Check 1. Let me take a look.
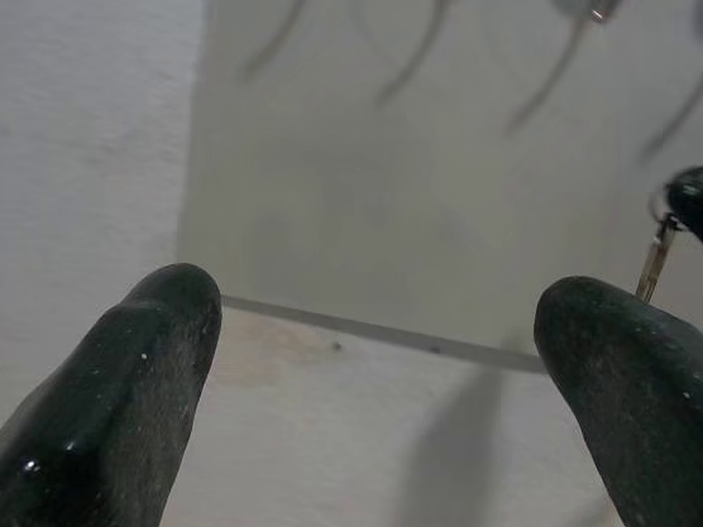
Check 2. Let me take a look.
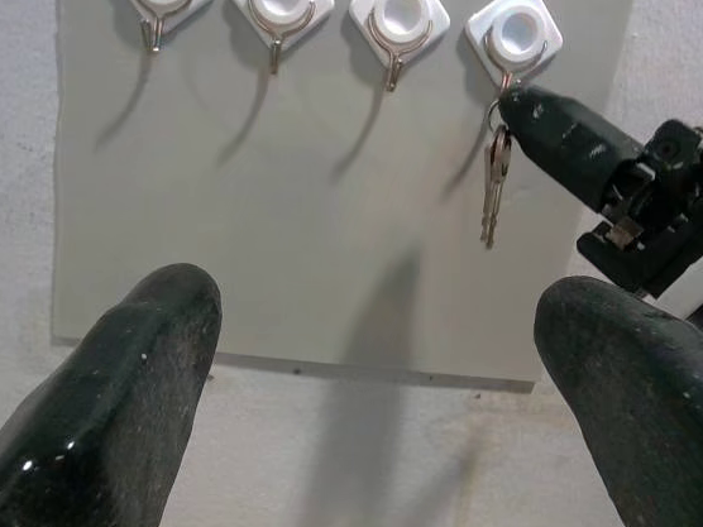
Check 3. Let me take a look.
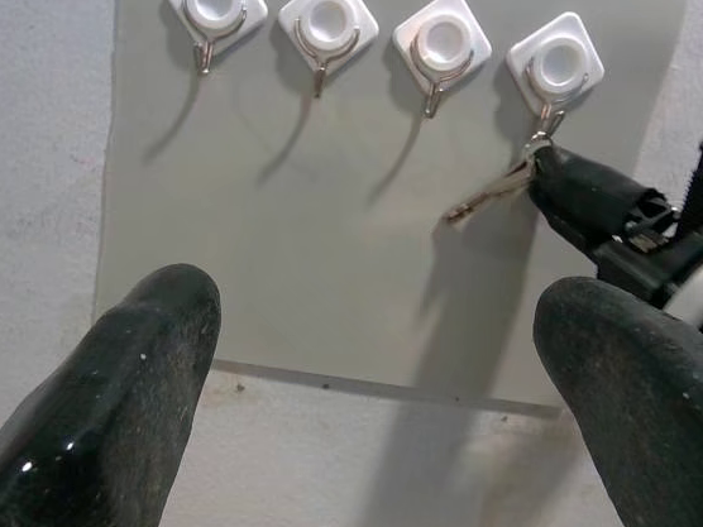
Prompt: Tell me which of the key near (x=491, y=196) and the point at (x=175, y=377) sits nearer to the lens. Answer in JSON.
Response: {"result": "point at (x=175, y=377)"}

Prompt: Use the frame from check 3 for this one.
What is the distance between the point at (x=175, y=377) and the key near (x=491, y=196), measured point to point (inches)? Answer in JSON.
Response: {"result_in": 9.7}

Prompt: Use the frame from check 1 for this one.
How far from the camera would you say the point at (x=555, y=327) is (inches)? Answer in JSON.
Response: {"result_in": 3.8}

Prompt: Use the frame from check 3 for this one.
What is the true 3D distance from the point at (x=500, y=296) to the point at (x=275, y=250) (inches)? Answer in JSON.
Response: {"result_in": 5.4}

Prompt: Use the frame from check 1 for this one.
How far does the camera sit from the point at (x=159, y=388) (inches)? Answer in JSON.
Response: {"result_in": 2.7}

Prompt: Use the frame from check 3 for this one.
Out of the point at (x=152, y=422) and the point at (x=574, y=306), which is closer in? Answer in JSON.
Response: {"result": "point at (x=152, y=422)"}

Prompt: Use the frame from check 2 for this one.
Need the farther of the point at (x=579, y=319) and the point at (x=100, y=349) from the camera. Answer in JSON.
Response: {"result": "point at (x=579, y=319)"}

